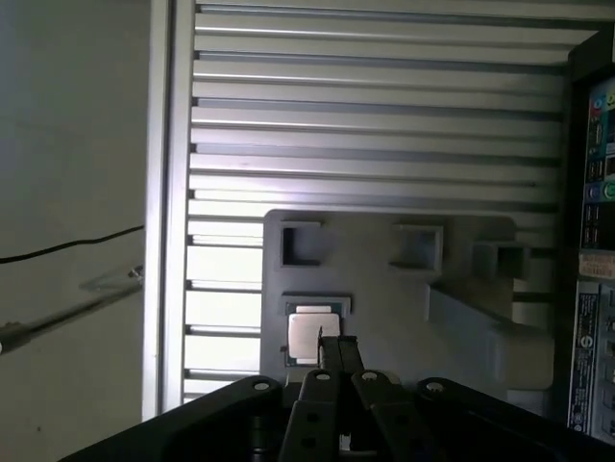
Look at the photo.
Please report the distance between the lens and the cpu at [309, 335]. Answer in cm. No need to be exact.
Around 31 cm.
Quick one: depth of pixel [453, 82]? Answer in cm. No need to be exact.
Around 33 cm.
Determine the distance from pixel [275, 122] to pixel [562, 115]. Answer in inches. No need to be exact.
Around 10 in.
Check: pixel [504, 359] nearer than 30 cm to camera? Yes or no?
Yes.
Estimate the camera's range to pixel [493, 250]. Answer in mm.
Around 288 mm.
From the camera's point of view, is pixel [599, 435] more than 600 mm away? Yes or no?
No.
